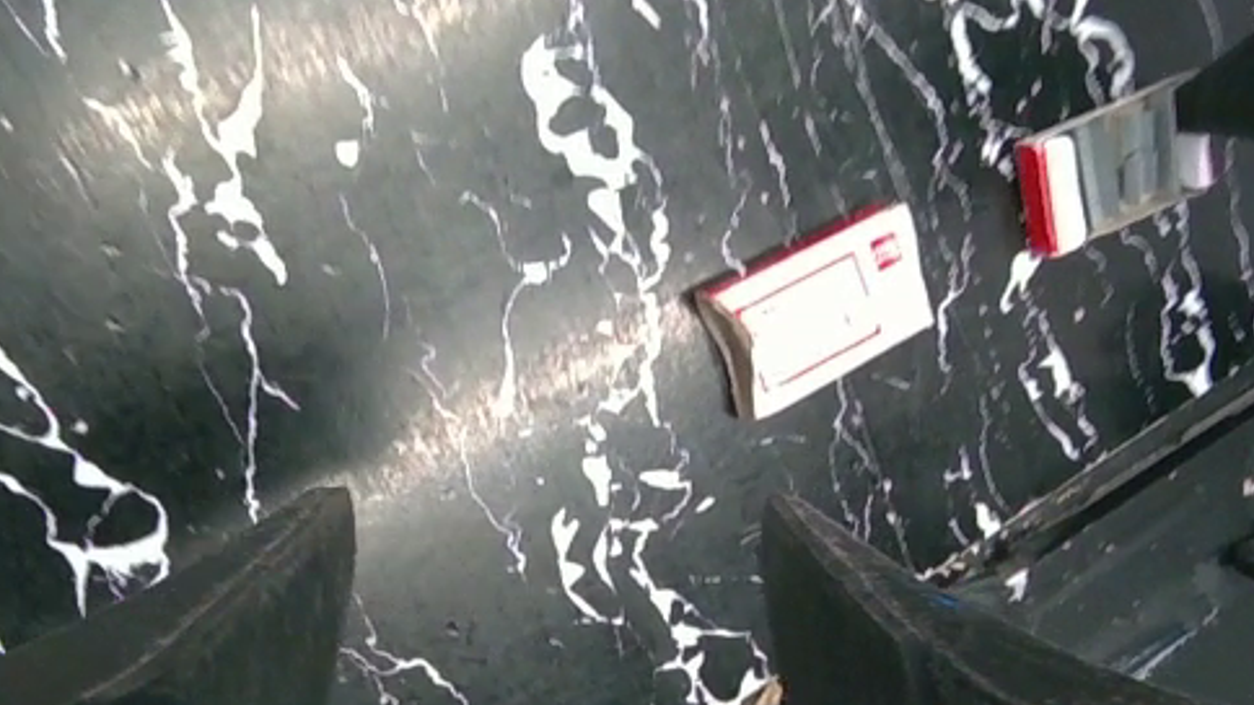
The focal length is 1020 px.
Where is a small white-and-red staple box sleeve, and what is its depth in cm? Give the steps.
Location: (820, 307)
Endpoints: (717, 357), (920, 264)
Size in pixels = sqrt((920 - 717)**2 + (357 - 264)**2) = 223 px
Real size ~ 6.8 cm
Depth = focal length * real size / size in pixels = 1020 * 6.8 / 223 = 31.1 cm
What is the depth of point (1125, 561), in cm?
37.2
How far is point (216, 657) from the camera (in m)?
0.093
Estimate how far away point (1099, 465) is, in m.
0.358
